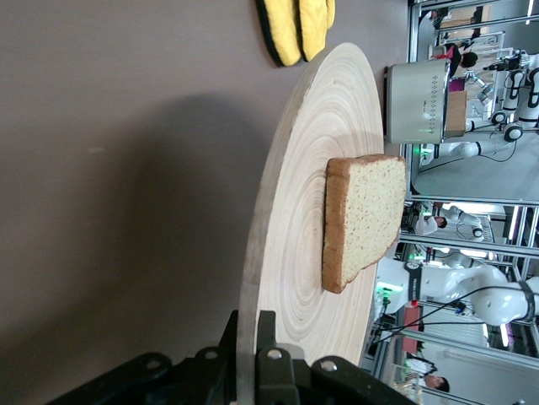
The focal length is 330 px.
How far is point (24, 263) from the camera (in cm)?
15.9
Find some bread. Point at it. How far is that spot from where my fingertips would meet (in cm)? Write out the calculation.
Where the fingertips would meet: at (251, 329), depth ≈ 16.4 cm
Bread: at (365, 187), depth ≈ 27.3 cm
Forward = object depth − fingertip depth = 27.3 − 16.4 = 10.9 cm
Right of the fingertips ≈ 8.9 cm
Down from the fingertips ≈ -7.8 cm
Straight-line distance = √(forward² + right² + down²) = √(10.9² + 8.9² + (-7.8)²) = 16.1 cm
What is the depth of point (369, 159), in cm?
27.4
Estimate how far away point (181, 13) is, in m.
0.240
